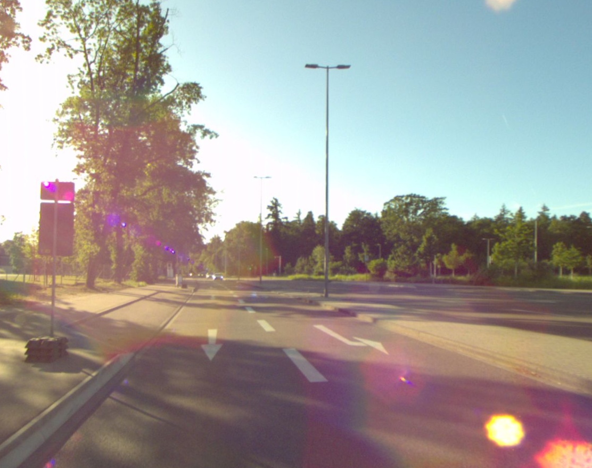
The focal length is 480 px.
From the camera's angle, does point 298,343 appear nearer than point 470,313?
Yes

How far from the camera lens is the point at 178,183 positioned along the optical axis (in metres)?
41.0

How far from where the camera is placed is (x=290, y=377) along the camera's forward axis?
7537 mm

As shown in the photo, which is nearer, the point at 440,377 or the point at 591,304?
the point at 440,377

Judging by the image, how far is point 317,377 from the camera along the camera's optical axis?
7497mm

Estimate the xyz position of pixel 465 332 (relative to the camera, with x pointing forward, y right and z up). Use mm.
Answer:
(11770, 3784, -2309)

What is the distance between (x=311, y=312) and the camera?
745 inches

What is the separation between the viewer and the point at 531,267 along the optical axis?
42.9m

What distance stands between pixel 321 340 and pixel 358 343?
90 centimetres

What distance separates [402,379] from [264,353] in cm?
329

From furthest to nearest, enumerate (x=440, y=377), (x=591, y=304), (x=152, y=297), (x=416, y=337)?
(x=152, y=297)
(x=591, y=304)
(x=416, y=337)
(x=440, y=377)

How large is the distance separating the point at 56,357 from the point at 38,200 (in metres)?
2.62

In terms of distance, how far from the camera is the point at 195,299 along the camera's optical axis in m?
28.3

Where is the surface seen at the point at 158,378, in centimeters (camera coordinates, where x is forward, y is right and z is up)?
(748, -228, -234)

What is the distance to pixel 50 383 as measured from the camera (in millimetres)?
6259

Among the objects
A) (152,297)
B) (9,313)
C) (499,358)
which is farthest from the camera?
(152,297)

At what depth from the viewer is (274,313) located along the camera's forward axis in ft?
61.3

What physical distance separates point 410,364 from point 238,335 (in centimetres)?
534

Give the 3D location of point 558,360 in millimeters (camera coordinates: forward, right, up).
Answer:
(8161, 4005, -2008)

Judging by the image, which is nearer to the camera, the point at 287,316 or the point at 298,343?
the point at 298,343

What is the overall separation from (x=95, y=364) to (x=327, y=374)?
3.91 meters

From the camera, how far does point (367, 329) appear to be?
13228mm

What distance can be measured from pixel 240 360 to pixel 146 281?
136 feet
